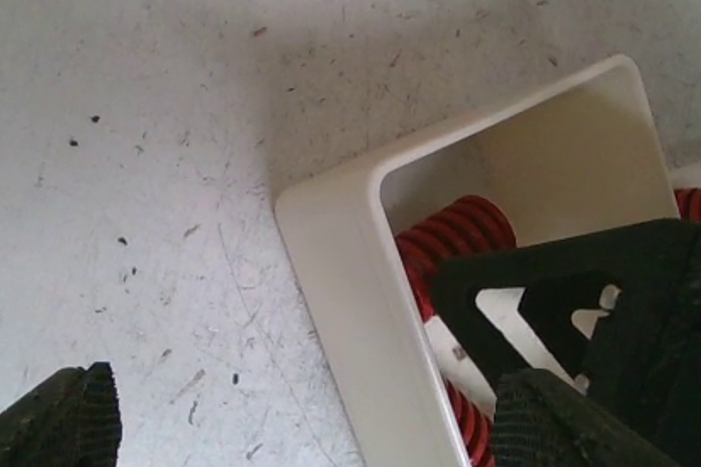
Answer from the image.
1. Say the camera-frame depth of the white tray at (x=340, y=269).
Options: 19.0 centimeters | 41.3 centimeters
19.0 centimeters
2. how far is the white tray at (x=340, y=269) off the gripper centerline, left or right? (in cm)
right 0.7 centimeters
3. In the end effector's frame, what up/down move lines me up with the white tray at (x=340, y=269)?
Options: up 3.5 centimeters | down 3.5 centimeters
down 3.5 centimeters
